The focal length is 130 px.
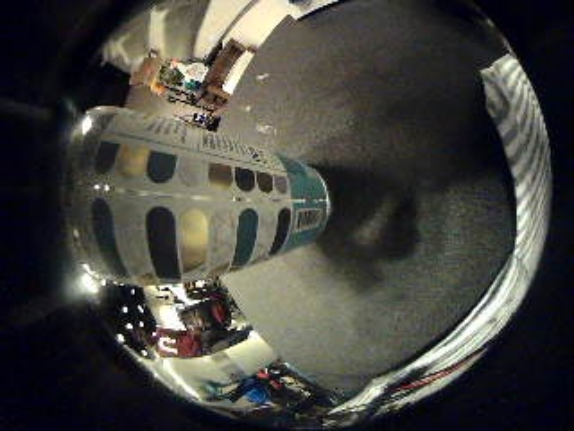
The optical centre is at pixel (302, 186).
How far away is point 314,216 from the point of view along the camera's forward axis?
0.080 m

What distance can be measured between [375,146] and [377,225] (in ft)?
0.165

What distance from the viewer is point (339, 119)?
9.9cm

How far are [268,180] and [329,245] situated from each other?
0.069 metres

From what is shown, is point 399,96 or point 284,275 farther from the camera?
point 284,275

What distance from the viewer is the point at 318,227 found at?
0.285 feet

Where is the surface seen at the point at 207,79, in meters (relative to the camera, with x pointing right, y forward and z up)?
(-0.629, 0.597, 0.655)

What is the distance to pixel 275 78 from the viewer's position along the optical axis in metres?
0.167

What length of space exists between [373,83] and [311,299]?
18.5 cm

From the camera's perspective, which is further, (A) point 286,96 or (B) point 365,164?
(A) point 286,96

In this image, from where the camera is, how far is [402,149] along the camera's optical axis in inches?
2.75

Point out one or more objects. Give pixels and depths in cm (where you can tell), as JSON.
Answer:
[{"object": "dark grey table", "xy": [404, 88], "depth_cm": 6.8}, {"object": "spray bottle", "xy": [189, 216], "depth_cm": 2.6}, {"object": "striped cloth", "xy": [526, 180]}]

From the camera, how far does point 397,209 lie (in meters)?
0.069

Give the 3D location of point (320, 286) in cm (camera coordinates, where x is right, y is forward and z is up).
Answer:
(1.2, 9.1, -8.4)

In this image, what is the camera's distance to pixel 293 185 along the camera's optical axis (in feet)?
0.217

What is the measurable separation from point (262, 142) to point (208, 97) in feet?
3.329

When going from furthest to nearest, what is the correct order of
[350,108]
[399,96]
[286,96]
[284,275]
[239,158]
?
[286,96] > [284,275] > [350,108] > [399,96] > [239,158]

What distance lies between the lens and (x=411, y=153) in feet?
0.218
